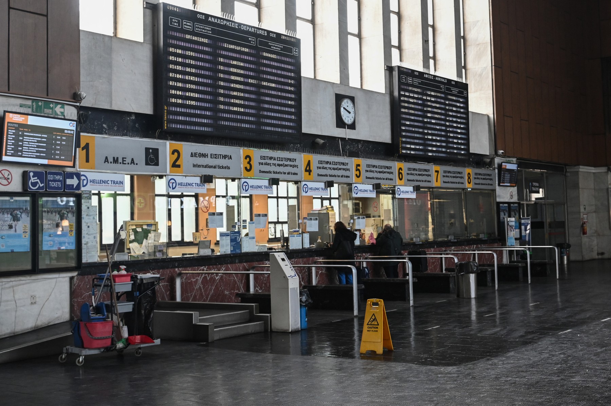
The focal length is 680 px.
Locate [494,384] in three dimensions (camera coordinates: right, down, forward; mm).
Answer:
(1677, 1615, 6070)

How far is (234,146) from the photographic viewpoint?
12.8 meters

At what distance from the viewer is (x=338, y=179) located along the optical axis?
15273 mm

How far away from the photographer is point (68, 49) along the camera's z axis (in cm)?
1004

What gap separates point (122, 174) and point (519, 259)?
1410 cm

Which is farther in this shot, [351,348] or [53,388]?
[351,348]

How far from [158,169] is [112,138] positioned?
101cm

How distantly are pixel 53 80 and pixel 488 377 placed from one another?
23.7 feet

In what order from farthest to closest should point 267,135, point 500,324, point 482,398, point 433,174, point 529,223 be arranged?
1. point 529,223
2. point 433,174
3. point 267,135
4. point 500,324
5. point 482,398

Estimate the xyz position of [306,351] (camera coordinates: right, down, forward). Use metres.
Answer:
(0.01, 1.78, 8.17)

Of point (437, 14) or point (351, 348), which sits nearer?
point (351, 348)

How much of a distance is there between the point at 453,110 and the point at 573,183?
873 cm

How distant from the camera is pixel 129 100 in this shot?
11227 millimetres

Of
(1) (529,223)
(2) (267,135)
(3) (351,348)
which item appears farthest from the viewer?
(1) (529,223)

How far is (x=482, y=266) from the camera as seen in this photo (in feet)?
56.9

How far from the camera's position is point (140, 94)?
1141 centimetres

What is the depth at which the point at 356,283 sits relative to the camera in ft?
37.4

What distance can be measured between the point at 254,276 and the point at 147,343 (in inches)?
192

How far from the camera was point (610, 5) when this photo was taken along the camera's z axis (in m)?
26.0

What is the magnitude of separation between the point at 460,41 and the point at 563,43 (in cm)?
638

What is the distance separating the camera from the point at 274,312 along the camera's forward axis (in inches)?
395

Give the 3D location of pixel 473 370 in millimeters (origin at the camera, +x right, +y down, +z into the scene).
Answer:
(1655, 1653, 6727)

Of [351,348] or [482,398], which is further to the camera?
[351,348]
